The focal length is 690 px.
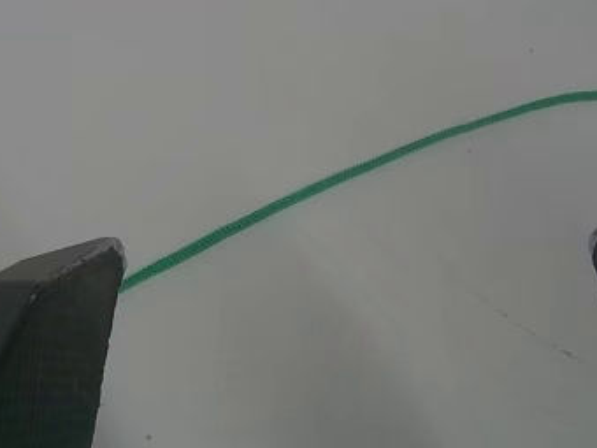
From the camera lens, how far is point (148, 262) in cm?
17.4

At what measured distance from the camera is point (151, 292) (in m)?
0.171

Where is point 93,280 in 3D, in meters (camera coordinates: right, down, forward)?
(-0.027, 0.007, 0.090)

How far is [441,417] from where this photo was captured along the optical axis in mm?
158

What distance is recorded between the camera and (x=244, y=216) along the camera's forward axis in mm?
183

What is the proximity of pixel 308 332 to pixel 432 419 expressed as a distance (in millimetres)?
35

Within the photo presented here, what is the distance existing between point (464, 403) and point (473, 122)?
0.089m

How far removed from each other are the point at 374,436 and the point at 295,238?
5.5 centimetres

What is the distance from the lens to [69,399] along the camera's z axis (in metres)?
0.079

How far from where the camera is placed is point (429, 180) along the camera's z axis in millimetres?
200

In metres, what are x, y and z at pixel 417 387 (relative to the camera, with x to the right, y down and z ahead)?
(0.028, 0.038, 0.163)

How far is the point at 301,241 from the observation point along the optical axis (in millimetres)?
184

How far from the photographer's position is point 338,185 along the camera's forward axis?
0.193m

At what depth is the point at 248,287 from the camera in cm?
17.5

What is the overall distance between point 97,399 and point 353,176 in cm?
11.6

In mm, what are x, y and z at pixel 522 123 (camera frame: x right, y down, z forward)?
(69, -31, 212)
